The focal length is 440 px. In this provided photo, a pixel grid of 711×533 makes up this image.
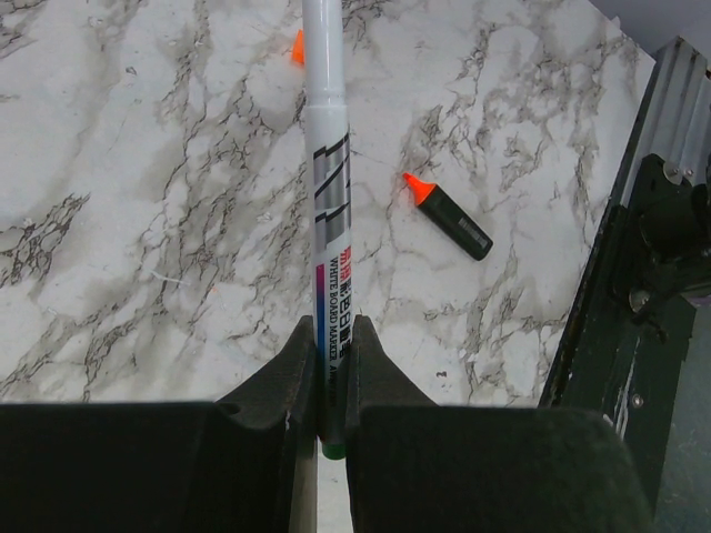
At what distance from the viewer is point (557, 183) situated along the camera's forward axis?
44.2 cm

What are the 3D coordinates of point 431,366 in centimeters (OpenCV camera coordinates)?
(5.7, 7.5, 34.2)

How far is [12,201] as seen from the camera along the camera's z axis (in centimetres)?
27.1

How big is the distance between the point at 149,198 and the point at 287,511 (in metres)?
0.283

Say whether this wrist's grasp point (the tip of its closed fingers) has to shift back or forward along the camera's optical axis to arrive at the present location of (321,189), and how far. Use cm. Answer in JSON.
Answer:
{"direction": "back", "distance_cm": 5.2}

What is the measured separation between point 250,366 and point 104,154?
0.581ft

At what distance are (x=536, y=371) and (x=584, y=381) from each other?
2.15 inches

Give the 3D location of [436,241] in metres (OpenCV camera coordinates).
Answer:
(0.066, -0.026, 0.373)

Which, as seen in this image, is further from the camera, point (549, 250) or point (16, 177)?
point (549, 250)

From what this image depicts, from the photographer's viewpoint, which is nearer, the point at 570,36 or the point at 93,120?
the point at 93,120

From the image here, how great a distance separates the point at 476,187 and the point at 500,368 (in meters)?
0.164

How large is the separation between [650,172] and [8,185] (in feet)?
1.947

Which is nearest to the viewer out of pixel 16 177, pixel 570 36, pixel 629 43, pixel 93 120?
pixel 16 177

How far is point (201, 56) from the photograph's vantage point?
0.340m

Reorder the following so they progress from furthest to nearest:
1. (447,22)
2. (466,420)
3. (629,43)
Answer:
(629,43), (447,22), (466,420)

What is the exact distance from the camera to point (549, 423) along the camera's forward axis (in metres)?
0.033

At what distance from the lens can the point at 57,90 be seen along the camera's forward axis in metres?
0.296

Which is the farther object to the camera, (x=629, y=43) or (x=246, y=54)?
(x=629, y=43)

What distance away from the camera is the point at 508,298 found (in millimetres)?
385

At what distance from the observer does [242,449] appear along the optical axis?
0.045 meters

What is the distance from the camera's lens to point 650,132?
51.6 centimetres

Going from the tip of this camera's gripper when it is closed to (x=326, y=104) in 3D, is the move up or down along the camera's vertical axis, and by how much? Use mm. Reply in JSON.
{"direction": "up", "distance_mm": 54}

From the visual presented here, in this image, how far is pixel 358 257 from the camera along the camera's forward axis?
0.344 m

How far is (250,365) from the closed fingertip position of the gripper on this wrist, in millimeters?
168

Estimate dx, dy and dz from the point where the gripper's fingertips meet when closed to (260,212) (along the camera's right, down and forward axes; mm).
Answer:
(-67, -63, 176)

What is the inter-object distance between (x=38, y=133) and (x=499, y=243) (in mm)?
364

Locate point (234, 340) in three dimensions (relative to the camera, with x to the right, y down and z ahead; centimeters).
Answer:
(-8.5, 4.7, 29.7)
